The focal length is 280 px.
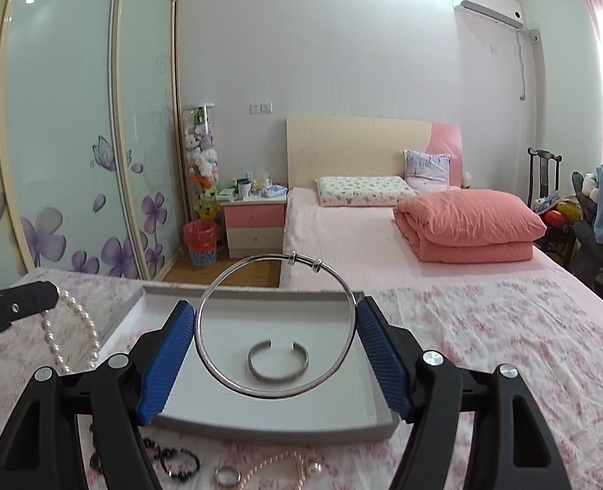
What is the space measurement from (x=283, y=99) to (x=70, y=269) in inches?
73.52

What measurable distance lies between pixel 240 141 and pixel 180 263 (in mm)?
1078

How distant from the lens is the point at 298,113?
204.3 cm

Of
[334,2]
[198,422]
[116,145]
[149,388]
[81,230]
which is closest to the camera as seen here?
[149,388]

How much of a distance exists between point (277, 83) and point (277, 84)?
0.041 ft

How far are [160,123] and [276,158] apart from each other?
956 millimetres

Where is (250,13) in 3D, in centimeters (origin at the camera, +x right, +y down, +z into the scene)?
(-36.5, -185.3, 167.3)

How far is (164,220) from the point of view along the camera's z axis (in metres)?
1.896

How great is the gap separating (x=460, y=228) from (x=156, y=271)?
5.981ft

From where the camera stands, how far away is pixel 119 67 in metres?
1.103

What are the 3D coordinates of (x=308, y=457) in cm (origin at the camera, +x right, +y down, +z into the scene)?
(1.1, 18.5, 19.5)

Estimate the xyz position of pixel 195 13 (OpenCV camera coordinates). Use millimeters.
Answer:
(-838, -1930, 1634)

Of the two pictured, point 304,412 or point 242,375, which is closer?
point 304,412

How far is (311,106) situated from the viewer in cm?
202.0

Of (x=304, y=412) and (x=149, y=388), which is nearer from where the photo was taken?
(x=149, y=388)

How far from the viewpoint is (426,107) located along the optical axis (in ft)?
6.587

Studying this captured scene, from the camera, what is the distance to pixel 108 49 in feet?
3.254

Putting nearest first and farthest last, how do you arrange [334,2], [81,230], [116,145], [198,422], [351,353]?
[198,422]
[351,353]
[81,230]
[116,145]
[334,2]

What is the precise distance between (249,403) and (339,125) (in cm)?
210.5

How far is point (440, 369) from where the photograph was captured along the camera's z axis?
7.1 cm

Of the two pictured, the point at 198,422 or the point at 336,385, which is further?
the point at 336,385

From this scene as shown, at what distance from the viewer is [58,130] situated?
0.806 meters

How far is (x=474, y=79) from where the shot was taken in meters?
1.871
